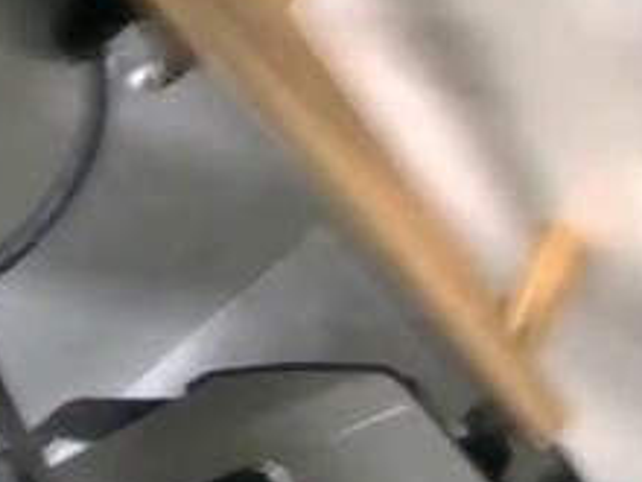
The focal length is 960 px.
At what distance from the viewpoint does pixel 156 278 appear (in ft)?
2.969

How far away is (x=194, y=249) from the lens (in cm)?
89.2

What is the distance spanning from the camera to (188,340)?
97.3 centimetres

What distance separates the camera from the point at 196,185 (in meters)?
0.846
